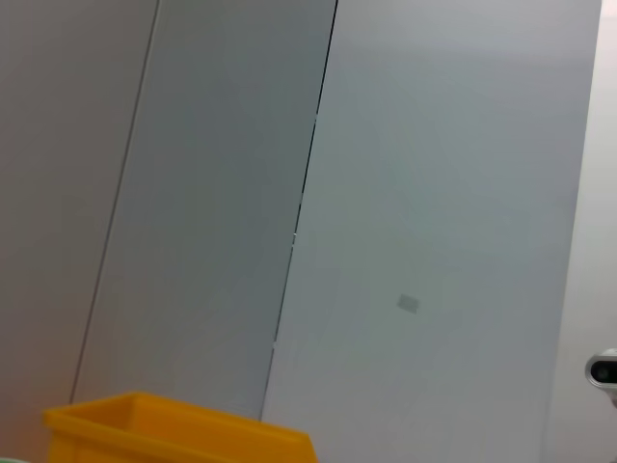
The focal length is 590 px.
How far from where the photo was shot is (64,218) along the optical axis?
52.0 cm

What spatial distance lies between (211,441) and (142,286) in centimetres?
17.6

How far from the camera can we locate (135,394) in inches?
23.04

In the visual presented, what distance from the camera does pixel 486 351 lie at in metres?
0.818

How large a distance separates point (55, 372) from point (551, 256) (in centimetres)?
63.3

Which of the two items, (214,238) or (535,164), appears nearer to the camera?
(214,238)

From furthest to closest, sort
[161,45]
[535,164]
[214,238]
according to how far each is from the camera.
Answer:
[535,164], [214,238], [161,45]

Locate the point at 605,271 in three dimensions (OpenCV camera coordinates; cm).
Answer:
(102.2, 12.6, 199.6)

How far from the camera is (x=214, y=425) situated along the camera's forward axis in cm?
56.1

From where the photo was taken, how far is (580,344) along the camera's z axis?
6.478ft

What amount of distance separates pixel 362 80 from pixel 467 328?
41.7 cm

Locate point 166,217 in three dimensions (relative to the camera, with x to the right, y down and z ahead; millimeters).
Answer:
(-149, -18, 646)

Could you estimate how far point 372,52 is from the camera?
0.940m

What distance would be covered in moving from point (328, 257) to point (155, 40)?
0.435 m

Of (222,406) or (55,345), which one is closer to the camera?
(55,345)

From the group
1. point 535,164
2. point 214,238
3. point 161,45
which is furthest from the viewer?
point 535,164

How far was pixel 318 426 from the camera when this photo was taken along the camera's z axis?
0.883m

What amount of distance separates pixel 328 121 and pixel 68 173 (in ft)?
1.679

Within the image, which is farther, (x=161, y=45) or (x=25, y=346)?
(x=161, y=45)

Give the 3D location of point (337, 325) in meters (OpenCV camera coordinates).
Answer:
(0.055, 0.140, 0.894)

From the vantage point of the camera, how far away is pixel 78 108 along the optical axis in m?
0.520

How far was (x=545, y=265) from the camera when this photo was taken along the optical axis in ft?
2.652

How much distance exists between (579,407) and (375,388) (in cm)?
141.4
